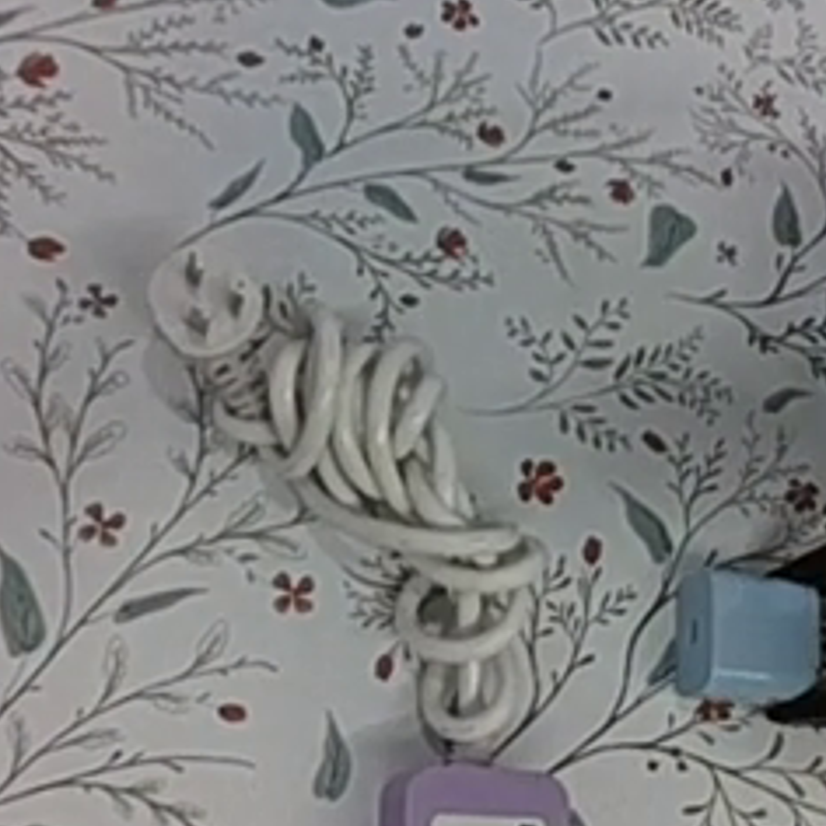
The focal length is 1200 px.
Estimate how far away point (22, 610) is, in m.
0.320
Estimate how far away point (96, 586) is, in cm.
33.2
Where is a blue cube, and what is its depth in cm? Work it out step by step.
Position in the image: (750, 635)
Edges: (677, 637), (820, 637)
Span in pixels = 820 - 677 = 143 px
Real span ≈ 4.8 cm
Distance from the camera = focal length · real span / span in pixels = 1200 · 4.8 / 143 = 40.3 cm
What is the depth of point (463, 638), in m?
0.345
